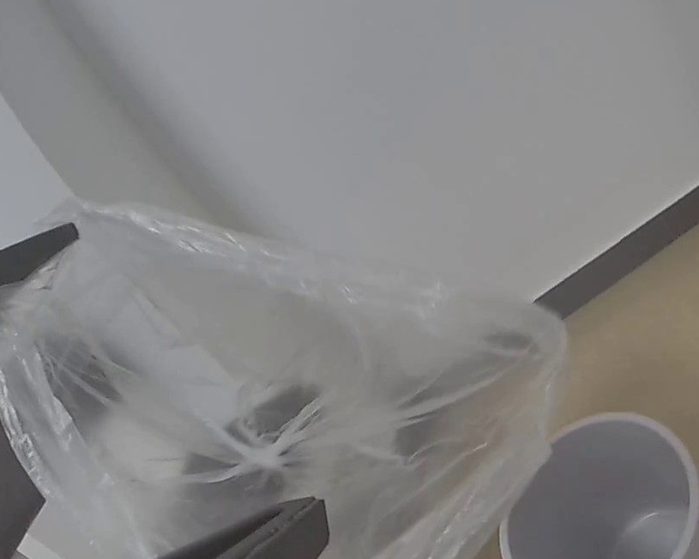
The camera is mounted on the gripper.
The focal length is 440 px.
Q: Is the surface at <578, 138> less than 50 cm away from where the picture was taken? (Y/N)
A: N
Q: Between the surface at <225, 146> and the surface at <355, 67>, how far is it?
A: 307 mm
